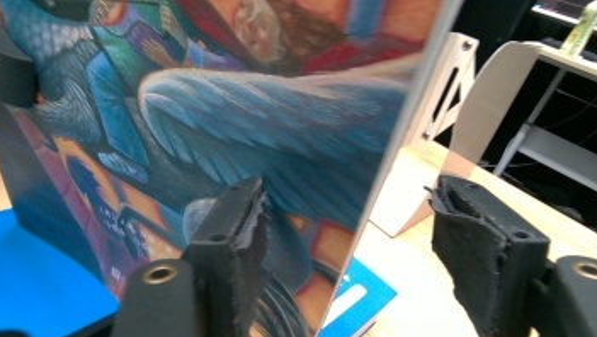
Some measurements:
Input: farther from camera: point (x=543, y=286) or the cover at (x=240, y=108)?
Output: cover at (x=240, y=108)
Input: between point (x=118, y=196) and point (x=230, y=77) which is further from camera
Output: point (x=118, y=196)
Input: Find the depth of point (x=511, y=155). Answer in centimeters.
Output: 181.8
